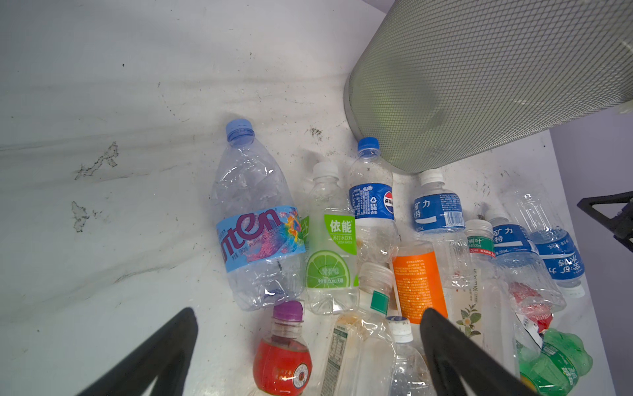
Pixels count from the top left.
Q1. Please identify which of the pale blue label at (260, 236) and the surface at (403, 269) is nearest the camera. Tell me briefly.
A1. The pale blue label at (260, 236) is nearer the lens.

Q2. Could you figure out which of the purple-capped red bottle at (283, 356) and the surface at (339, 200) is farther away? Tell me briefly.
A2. The surface at (339, 200), I'd say.

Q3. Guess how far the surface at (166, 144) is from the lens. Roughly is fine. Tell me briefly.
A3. It's roughly 255 mm from the lens.

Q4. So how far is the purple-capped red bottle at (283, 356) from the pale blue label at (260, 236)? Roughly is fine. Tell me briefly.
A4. My estimate is 103 mm.

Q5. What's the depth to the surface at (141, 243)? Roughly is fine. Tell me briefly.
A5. Estimated at 225 mm.

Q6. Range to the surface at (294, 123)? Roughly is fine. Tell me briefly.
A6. Close to 324 mm.

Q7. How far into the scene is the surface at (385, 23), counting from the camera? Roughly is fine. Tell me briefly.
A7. It's roughly 285 mm from the lens.

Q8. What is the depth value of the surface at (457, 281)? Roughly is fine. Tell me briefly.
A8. I'd estimate 297 mm.

